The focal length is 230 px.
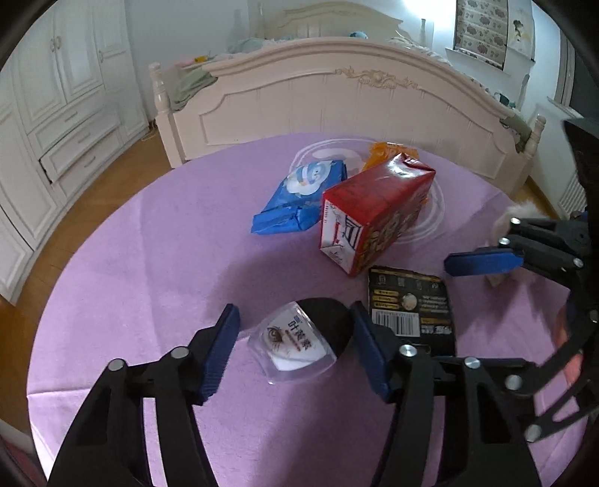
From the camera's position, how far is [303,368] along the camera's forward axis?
95mm

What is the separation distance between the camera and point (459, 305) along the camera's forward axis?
0.395ft

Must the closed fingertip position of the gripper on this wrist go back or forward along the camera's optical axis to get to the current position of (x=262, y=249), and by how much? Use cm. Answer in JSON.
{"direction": "forward", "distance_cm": 2.1}

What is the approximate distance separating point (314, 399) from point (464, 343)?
0.10 m

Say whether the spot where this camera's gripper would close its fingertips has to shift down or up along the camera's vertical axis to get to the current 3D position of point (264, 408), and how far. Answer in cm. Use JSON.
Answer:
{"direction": "down", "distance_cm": 4.2}

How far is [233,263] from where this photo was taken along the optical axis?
14.5 cm

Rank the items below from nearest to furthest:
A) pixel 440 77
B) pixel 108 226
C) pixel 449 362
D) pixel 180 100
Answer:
1. pixel 449 362
2. pixel 108 226
3. pixel 440 77
4. pixel 180 100

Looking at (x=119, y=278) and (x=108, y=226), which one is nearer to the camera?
(x=119, y=278)

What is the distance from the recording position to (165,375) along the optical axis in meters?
0.06

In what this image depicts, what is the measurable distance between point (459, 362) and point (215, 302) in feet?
0.42

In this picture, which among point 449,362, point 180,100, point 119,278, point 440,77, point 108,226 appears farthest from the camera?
point 180,100

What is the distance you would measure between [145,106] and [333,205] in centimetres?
270.1

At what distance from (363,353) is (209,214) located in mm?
145

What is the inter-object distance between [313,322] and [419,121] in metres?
0.99

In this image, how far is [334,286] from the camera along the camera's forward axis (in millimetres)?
134

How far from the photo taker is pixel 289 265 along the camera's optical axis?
14.4 centimetres

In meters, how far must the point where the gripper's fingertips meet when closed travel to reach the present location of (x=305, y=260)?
0.03

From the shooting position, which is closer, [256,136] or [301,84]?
[301,84]

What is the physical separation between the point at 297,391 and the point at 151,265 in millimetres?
126

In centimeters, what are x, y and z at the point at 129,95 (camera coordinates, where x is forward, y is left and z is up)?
(142.9, 160.7, 150.5)

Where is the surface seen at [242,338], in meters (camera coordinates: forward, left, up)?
(0.115, 0.028, -0.048)

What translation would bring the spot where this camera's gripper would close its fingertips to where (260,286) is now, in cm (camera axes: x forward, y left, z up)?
(0.4, 1.9, 1.3)

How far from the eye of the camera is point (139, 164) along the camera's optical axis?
137.9cm

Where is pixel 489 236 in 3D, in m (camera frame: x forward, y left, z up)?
(0.155, -0.180, 0.012)

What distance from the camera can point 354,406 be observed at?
91 mm

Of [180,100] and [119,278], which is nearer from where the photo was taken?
[119,278]

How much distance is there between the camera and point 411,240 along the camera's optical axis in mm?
155
